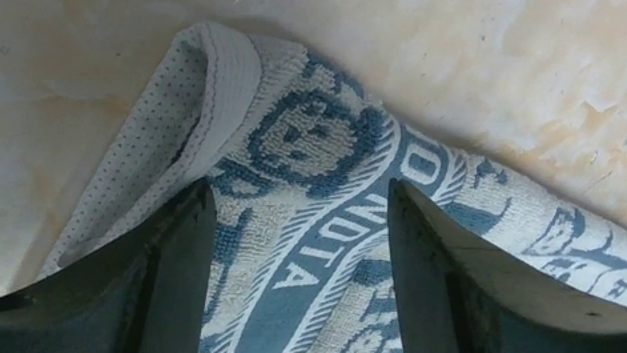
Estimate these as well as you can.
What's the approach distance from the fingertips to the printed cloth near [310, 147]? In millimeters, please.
About 8mm, forward only.
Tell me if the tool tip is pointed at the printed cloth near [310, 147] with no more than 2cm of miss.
Yes.
